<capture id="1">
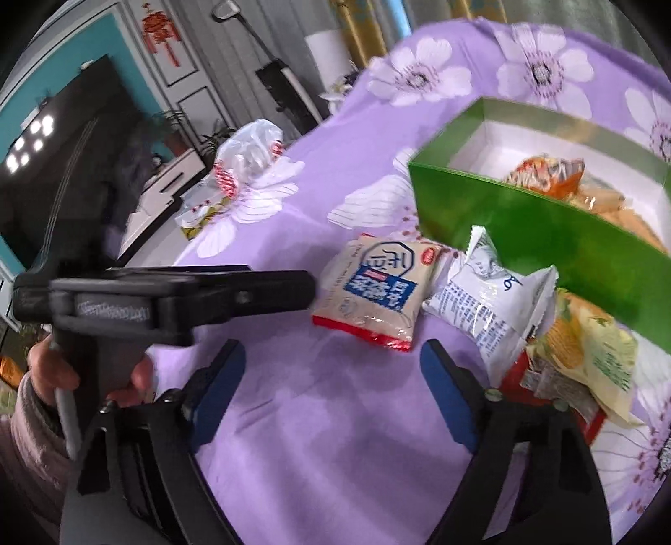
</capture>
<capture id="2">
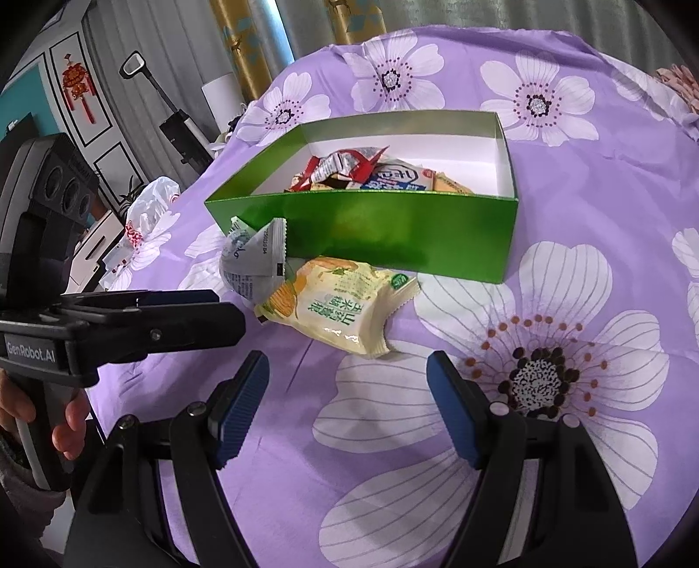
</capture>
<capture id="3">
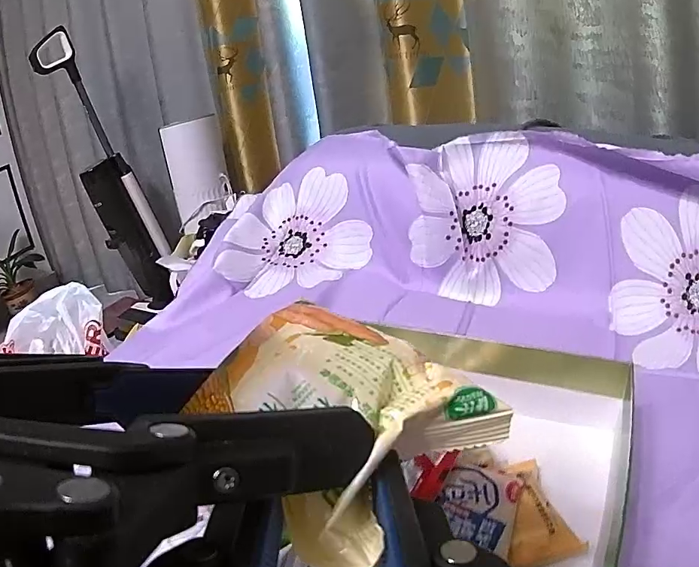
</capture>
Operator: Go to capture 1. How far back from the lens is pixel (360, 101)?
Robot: Depth: 0.434 m.
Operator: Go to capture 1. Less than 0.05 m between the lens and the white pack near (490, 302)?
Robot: No
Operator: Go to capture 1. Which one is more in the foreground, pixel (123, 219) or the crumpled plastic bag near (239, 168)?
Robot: Looks like pixel (123, 219).
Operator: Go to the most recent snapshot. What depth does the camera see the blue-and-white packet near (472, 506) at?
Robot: 0.236 m from the camera.
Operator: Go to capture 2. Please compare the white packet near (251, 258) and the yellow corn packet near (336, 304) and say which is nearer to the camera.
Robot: I'd say the yellow corn packet.
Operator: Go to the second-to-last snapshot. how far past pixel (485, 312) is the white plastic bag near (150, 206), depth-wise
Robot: 0.488 m more distance.
